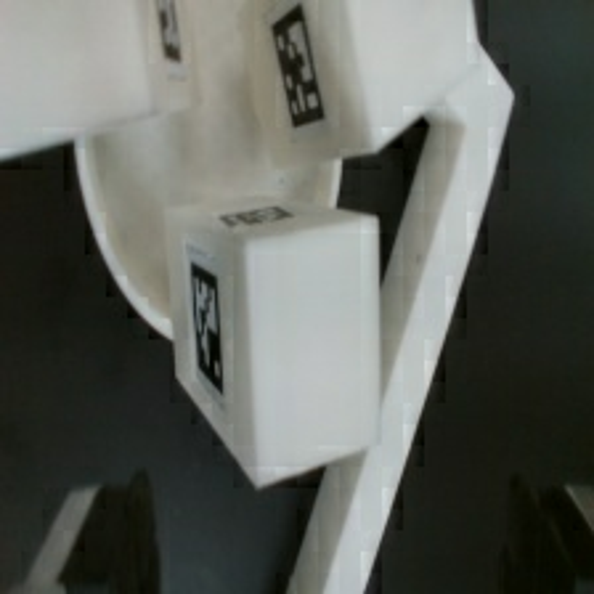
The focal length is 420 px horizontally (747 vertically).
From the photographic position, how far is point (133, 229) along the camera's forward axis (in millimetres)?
164

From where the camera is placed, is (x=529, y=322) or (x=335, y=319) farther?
(x=529, y=322)

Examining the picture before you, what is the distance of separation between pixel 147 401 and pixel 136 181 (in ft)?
0.197

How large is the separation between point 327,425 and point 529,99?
0.622ft

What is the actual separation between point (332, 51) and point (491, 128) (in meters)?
0.112

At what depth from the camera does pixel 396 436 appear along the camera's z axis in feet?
0.646

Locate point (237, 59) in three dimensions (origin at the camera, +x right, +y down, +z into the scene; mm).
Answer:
(-26, -53, 171)

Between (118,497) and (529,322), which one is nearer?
(118,497)

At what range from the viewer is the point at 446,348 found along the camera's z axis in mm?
235

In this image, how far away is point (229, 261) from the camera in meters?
0.101

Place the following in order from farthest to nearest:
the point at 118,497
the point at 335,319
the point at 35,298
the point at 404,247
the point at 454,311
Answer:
1. the point at 454,311
2. the point at 404,247
3. the point at 35,298
4. the point at 335,319
5. the point at 118,497

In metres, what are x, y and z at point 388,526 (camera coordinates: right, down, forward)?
(0.050, 0.075, 0.239)

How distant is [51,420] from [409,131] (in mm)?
183

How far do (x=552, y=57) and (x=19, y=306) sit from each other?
0.272m

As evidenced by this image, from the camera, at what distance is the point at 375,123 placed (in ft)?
0.349

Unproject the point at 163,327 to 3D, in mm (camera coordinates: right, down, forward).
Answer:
(-51, 7, 156)

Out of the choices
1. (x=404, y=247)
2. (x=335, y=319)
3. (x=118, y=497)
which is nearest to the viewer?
(x=118, y=497)

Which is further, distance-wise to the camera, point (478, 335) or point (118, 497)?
point (478, 335)

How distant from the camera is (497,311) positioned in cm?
24.1

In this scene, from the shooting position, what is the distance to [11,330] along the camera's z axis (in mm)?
173

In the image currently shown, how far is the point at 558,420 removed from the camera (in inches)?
10.41

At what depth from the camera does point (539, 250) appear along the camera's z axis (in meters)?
0.244

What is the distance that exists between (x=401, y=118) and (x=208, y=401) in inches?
2.79
